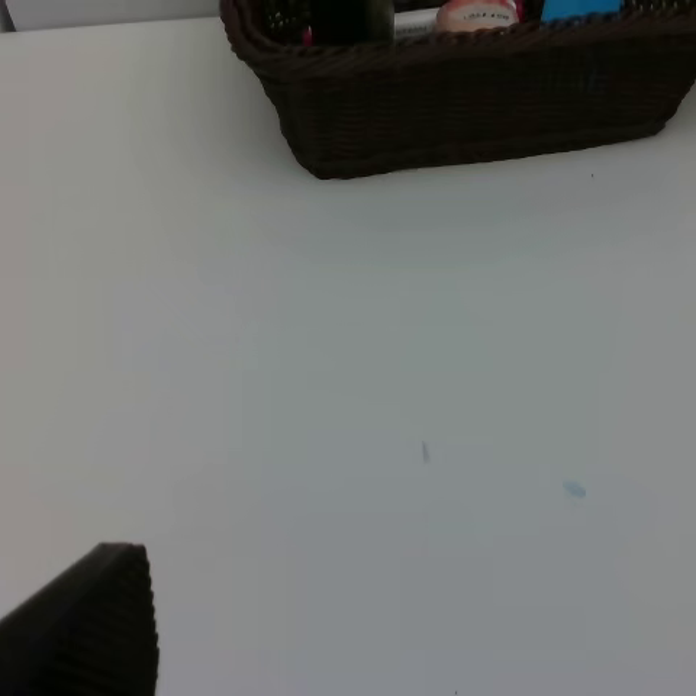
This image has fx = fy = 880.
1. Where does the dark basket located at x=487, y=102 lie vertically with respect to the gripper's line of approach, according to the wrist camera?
up by 1.3cm
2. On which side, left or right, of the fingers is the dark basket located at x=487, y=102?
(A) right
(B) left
(A)
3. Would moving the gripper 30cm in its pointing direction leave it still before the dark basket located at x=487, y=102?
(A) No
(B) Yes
(B)
